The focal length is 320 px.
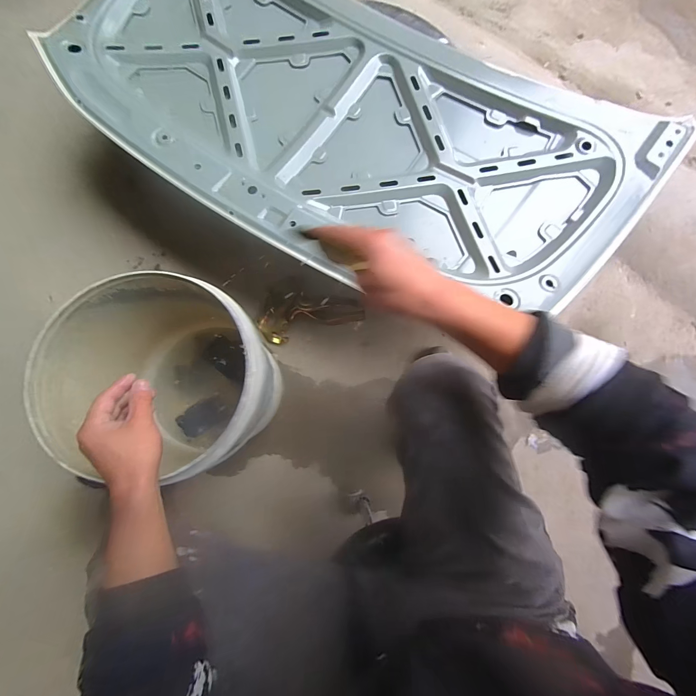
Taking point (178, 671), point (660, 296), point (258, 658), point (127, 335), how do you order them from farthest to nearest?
point (660, 296), point (127, 335), point (258, 658), point (178, 671)

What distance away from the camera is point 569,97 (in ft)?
2.262

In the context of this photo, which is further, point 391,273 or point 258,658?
point 258,658

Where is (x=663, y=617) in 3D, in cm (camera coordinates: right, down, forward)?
(16.9, 14.4, 17.0)

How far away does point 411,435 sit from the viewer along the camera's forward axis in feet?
1.166

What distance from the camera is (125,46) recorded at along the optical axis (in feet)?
2.356

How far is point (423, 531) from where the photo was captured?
1.247ft

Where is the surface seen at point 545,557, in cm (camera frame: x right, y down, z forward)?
(23.9, 25.3, 38.4)

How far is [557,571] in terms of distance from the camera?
39.0 centimetres

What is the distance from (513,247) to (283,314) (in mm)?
550

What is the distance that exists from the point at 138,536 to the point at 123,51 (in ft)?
3.248

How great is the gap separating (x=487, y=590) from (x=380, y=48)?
1032mm

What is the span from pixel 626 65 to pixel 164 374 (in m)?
1.624

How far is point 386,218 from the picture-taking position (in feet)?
2.144

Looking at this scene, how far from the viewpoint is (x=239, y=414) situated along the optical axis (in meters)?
0.443

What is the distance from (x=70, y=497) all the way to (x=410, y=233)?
1138 millimetres

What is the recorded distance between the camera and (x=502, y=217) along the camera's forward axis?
2.158ft

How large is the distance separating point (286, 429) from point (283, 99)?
2.487ft

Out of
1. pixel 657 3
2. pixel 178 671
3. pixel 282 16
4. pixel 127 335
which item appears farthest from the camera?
pixel 657 3

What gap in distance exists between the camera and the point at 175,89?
0.697m

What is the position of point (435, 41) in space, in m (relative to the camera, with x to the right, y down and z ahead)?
(0.201, -0.708, 0.731)

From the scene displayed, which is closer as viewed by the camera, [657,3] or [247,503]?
[247,503]

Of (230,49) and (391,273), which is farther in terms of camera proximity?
(230,49)
